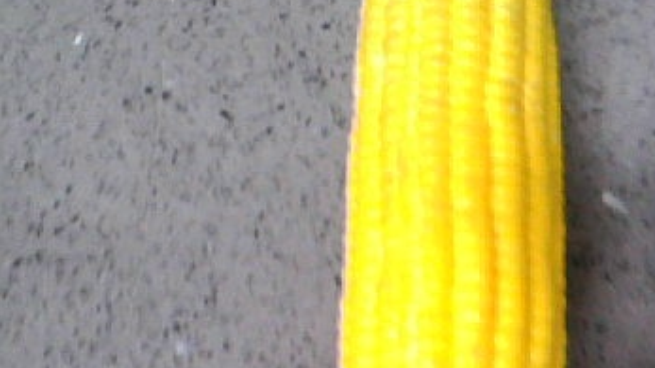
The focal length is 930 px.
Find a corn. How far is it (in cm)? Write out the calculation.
Location: (455, 284)
Endpoints: (350, 156), (561, 156)
Span in pixels = 561 − 350 = 211 px
Physical span ≈ 4.8 cm
Depth = focal length × physical span ÷ span in pixels = 930 × 4.8 ÷ 211 = 21.2 cm
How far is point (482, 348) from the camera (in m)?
0.193
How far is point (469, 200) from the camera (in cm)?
19.8
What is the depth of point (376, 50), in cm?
21.3
